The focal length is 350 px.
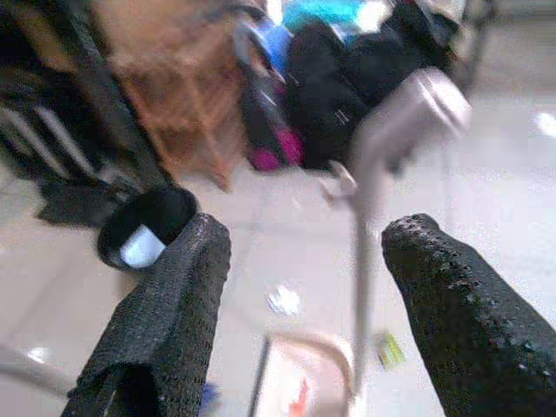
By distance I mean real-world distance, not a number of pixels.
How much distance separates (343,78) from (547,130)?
2.141 ft

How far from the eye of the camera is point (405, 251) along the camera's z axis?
9.1cm

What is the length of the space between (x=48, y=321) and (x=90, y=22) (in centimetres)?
77.4

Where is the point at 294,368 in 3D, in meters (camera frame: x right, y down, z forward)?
(0.034, 0.355, 0.749)

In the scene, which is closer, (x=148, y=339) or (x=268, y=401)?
(x=148, y=339)

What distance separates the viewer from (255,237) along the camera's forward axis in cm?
98.7

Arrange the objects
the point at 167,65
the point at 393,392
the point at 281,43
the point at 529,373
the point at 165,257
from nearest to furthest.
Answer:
the point at 529,373
the point at 165,257
the point at 393,392
the point at 167,65
the point at 281,43

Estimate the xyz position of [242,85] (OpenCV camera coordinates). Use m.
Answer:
(-0.104, -0.349, 1.025)

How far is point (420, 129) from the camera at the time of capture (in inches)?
6.62

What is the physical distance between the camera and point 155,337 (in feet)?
0.193

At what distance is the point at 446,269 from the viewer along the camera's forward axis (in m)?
0.074

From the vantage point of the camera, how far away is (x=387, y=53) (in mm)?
1036

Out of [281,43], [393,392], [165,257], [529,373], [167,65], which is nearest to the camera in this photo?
[529,373]

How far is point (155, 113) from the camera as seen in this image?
1.028m

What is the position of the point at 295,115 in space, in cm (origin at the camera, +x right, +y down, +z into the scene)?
(5.1, -25.7, 100.6)

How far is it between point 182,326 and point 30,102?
1.145m

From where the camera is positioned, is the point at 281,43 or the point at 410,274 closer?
the point at 410,274

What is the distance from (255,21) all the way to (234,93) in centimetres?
22.5

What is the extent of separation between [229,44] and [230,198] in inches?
17.69

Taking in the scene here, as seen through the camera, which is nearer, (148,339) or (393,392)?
(148,339)

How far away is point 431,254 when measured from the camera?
0.080 m

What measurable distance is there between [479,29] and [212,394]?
1091mm

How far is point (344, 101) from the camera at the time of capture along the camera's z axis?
909mm
